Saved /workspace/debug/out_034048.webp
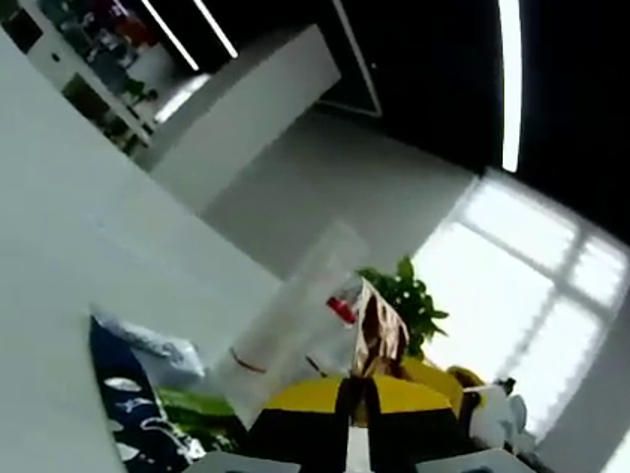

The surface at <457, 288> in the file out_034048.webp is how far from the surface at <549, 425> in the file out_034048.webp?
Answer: My estimate is 135 cm.
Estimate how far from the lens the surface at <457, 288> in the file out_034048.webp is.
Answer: 227 cm or so.
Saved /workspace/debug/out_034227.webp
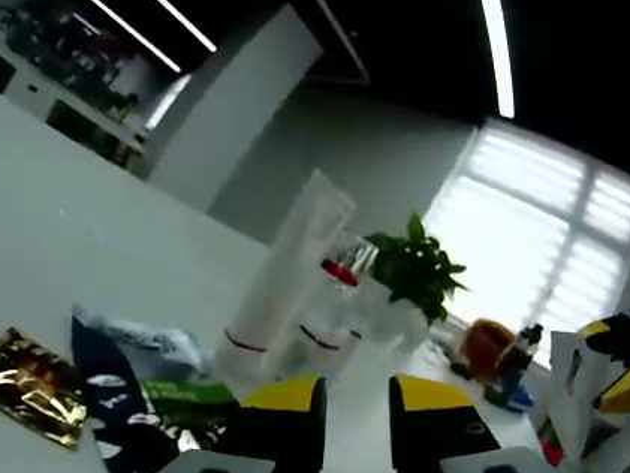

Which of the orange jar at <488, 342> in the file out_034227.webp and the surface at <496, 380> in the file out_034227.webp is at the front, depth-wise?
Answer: That would be the surface at <496, 380> in the file out_034227.webp.
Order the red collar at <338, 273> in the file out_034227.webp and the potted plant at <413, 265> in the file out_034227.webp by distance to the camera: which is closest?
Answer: That's the red collar.
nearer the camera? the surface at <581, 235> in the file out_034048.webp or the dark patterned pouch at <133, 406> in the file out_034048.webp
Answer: The dark patterned pouch at <133, 406> in the file out_034048.webp, it seems.
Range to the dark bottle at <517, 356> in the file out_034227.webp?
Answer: Approximately 67 cm.
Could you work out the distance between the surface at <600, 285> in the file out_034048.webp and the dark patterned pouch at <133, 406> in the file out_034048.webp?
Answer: Close to 288 cm.
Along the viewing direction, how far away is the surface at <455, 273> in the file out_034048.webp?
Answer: Around 232 cm.
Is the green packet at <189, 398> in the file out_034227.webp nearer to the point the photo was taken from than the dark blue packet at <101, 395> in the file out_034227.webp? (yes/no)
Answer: no
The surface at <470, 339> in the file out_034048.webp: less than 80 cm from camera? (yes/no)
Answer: no
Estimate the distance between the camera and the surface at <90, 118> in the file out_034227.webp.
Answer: The camera is 168 cm from the surface at <90, 118> in the file out_034227.webp.
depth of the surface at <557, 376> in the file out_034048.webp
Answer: 163 cm, roughly.
